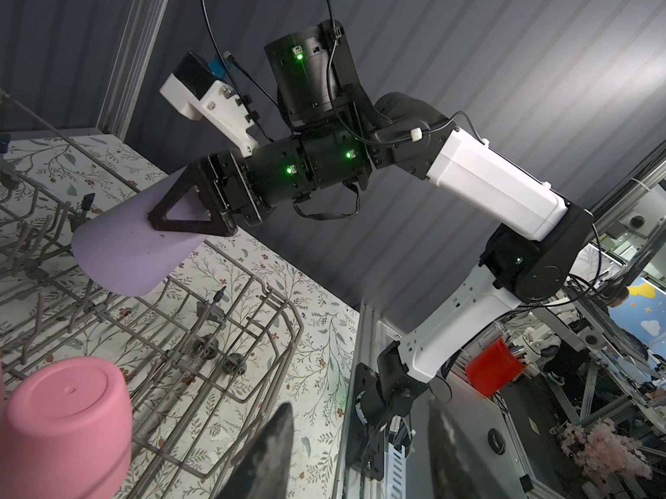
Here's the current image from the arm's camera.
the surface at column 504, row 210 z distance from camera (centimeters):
32
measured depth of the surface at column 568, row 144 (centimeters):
58
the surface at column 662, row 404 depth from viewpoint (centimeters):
200
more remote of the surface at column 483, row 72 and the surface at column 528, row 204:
surface at column 483, row 72
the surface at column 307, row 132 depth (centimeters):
28
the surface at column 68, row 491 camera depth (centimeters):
22
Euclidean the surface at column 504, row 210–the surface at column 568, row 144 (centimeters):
44
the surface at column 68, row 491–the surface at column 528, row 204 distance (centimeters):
47
